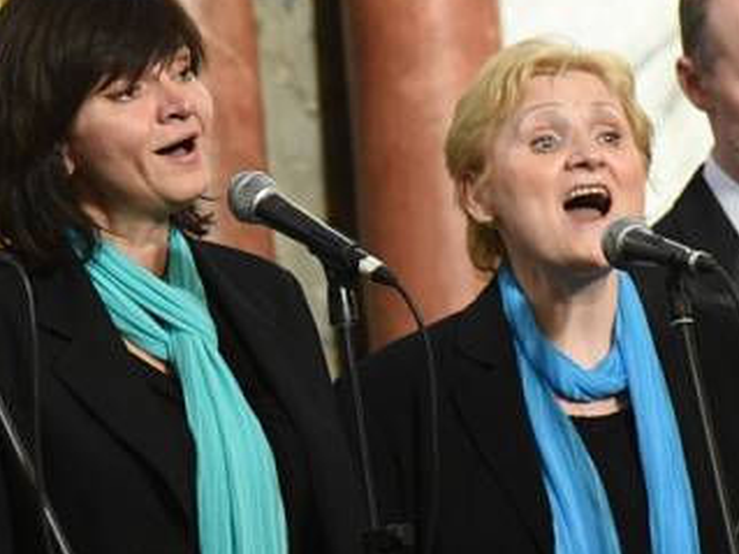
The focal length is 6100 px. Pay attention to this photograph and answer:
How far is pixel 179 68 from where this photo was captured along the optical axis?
24.7 feet

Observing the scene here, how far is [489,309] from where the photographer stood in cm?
800

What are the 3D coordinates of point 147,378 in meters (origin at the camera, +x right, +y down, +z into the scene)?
(-0.26, 0.12, 7.26)

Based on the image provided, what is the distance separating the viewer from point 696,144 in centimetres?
1436

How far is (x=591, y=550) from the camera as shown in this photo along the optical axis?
7.50 metres

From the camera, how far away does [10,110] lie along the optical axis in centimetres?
743

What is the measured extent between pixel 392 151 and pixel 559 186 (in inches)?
232

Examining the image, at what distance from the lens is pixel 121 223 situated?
750 cm

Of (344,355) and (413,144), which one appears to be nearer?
(344,355)

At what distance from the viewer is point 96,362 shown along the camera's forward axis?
7178 mm

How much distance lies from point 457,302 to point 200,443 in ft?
20.9

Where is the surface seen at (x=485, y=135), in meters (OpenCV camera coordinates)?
(0.15, -0.19, 8.08)

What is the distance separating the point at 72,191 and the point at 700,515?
908 mm

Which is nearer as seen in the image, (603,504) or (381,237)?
(603,504)

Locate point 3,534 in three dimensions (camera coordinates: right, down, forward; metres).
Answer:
(-0.42, 0.29, 6.93)

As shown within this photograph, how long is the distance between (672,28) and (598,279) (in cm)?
654

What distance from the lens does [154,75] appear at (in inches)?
293

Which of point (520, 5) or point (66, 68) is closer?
point (66, 68)

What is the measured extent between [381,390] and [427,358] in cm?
23

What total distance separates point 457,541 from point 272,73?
6996mm

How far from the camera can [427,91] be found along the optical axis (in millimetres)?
13812
